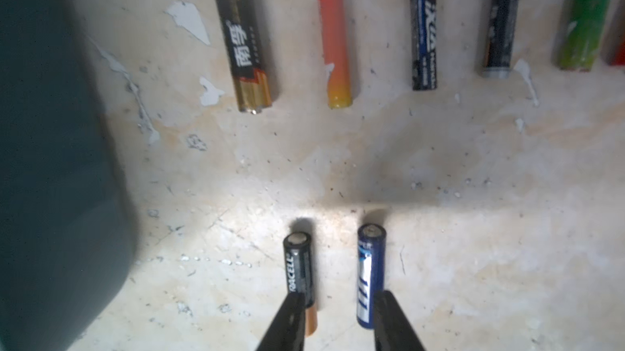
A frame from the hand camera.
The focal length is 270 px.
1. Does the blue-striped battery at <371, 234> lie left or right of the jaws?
right
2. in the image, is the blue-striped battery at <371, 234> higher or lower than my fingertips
higher
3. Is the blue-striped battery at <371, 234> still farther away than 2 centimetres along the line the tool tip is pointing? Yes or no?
yes
